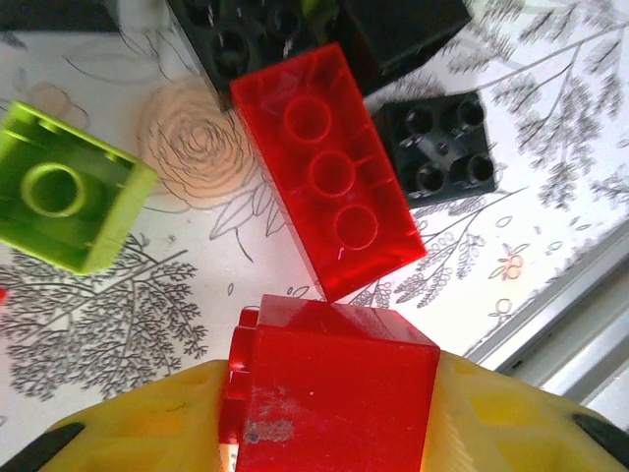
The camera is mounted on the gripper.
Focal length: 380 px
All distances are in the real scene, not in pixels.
**If I drew a straight line from the point at [220, 34] to the point at [17, 236], how long would it be? Answer in a sentence.**
That's roughly 7.2 cm.

**is the point at [17, 236] more distant from the lens than the point at [439, 332]
Write 1 for yes and 0 for no.**
0

**depth from camera for the point at [98, 375]
Tell me briefly.**
About 11.4 cm from the camera.

**Compute the depth of the point at [35, 428] in camera coordinates. Tell me briefly.**
11.1 cm.

**What depth would a depth sensor at the camera report for the point at [220, 34]? Tell me briefly.**
Estimated at 10.1 cm.

**What is the Euclidean distance between the point at [35, 428] and the point at [439, 332]? Tell me briefly.**
Just about 12.9 cm.

**How far is the point at [250, 101] from me, looking through this camera? Tell me briefly.**
About 10.2 cm from the camera.

**How far into the scene is the point at [138, 230], counting from the camera? Tell me briefly.**
Close to 11.6 cm.

